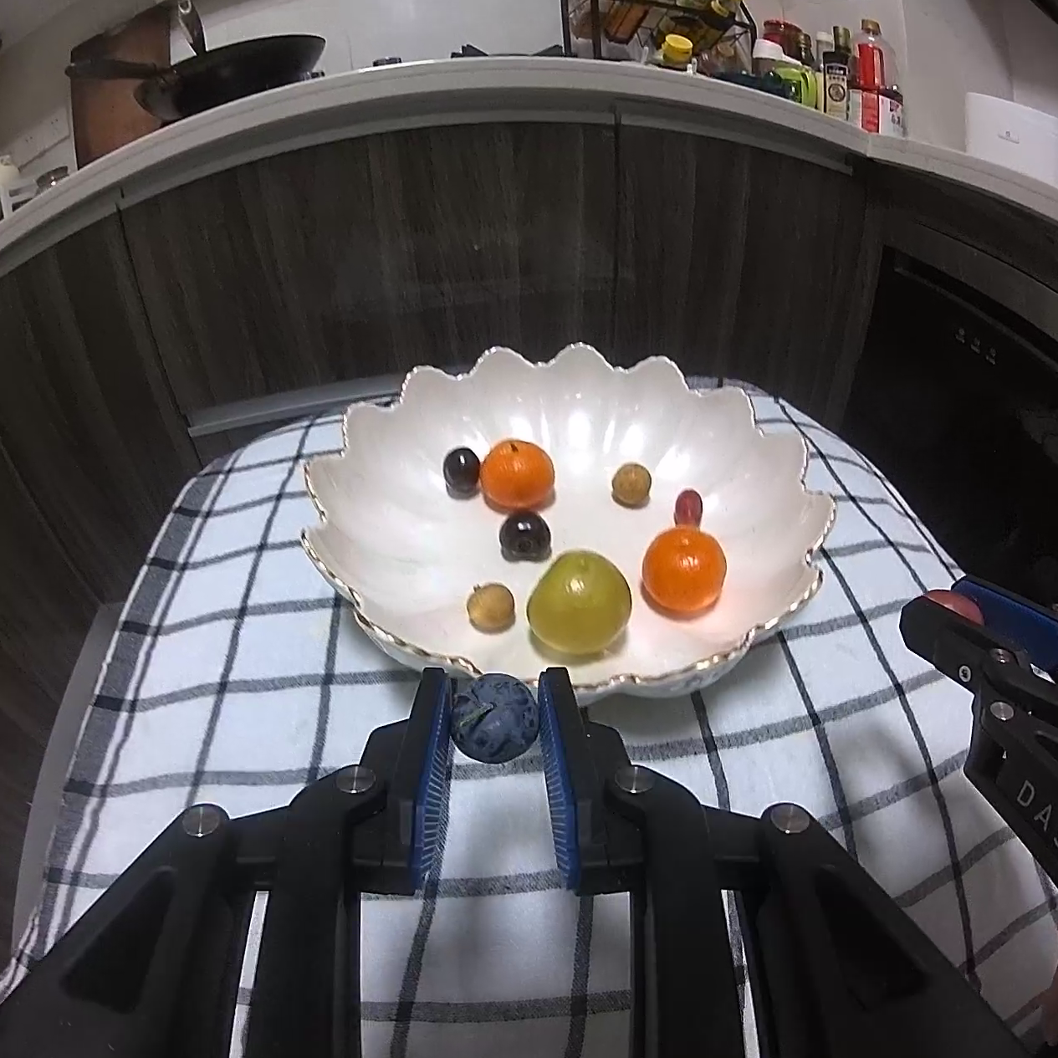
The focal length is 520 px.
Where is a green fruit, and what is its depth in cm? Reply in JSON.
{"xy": [580, 601], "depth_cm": 21.9}
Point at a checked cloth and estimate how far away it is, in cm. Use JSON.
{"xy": [241, 680], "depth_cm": 24.5}
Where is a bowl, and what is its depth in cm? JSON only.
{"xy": [395, 544], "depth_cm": 29.4}
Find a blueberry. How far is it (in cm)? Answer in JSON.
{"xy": [492, 710], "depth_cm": 10.9}
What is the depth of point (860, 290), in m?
0.537
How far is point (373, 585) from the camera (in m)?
0.249
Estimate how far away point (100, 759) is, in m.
0.202
